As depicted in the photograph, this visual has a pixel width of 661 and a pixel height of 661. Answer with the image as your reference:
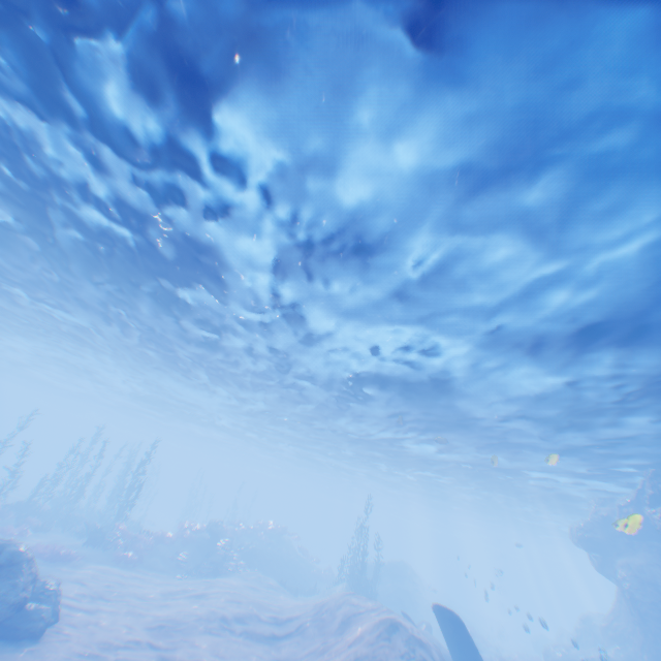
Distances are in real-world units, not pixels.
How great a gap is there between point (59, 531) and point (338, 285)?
30.2m

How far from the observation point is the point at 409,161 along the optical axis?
7.35 m

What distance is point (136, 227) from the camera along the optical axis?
11945 millimetres

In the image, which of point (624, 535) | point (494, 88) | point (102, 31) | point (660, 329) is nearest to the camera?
point (494, 88)

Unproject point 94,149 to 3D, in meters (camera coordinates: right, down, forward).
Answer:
(-6.71, -5.15, 9.40)

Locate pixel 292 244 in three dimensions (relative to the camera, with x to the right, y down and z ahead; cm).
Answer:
(-120, -275, 1055)

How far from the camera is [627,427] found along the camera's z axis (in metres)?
14.8

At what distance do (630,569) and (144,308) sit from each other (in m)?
31.9

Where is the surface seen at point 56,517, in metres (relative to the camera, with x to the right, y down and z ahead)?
(-22.98, 15.71, 27.70)

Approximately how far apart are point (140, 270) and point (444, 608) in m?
20.2

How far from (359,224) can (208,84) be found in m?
4.66

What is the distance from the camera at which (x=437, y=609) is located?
50.3 feet

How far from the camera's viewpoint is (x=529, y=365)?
1277cm

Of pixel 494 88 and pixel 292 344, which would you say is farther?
pixel 292 344

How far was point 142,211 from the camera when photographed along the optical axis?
11109 millimetres

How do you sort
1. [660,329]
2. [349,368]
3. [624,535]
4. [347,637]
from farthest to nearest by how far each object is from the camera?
[624,535] → [349,368] → [347,637] → [660,329]

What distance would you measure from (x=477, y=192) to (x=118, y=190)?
10672 mm

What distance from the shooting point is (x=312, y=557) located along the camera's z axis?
37.9m

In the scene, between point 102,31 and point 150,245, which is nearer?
point 102,31

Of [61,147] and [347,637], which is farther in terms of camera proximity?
[347,637]

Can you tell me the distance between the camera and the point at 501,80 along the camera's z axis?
574 cm

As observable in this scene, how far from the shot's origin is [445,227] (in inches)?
336

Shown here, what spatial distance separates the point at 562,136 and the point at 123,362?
31.6 m
